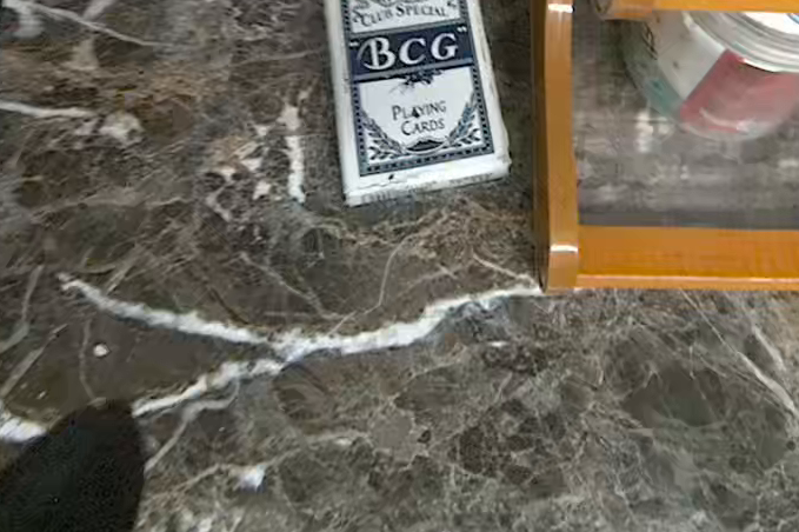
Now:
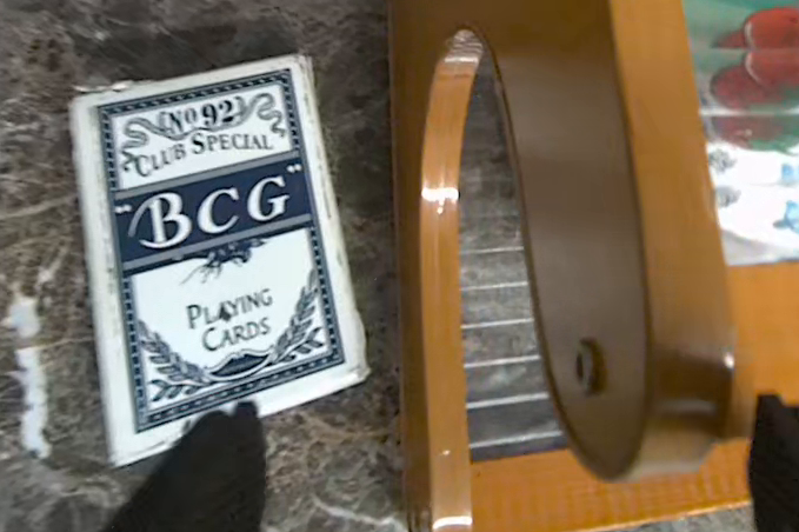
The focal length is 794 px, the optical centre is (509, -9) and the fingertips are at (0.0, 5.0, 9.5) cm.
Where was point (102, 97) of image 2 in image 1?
out of view
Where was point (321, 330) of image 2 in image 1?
[479, 130]
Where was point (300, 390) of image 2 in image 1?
[464, 167]
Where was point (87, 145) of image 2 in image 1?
[332, 5]
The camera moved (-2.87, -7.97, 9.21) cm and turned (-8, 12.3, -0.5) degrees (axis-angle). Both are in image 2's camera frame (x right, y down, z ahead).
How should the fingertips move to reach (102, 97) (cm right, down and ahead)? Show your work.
Same point in image 1: out of view, so can't triangulate
Estimated depth ≈ 22.2 cm
Right of the camera ≈ -11.4 cm
Down from the camera ≈ 2.8 cm
Offset = (right, down, depth) - fingertips = (-11.4, 2.8, 22.2) - (0.0, 5.0, 9.5) = (-11.4, -2.2, 12.7) cm
If I closed now, would that point be between the fingertips? no
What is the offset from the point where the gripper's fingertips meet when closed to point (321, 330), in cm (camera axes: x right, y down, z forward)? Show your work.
Same point in image 1: (479, 130)
Lens distortion: small
Without the rotation = (479, 130) rotated by (8, -12.3, 0.5) degrees = (305, 19)
Shift in y = 19 - 330 = -311 px
Pixels from centre = 19 - (-9) = 28 px
Depth = (focal length × move down - pixels from centre × move ahead) / shift = (794 × (-7.97) - 28 × 9.21) / (-311) = (-6328.18 - 257.88) / (-311) = -6586.06 / (-311) = 21.2 cm
Right of the camera ≈ -5.0 cm
Down from the camera ≈ 8.5 cm
Offset = (right, down, depth) - fingertips = (-5.0, 8.5, 21.2) - (0.0, 5.0, 9.5) = (-5.0, 3.5, 11.7) cm
If I closed now, would that point be between the fingertips? no
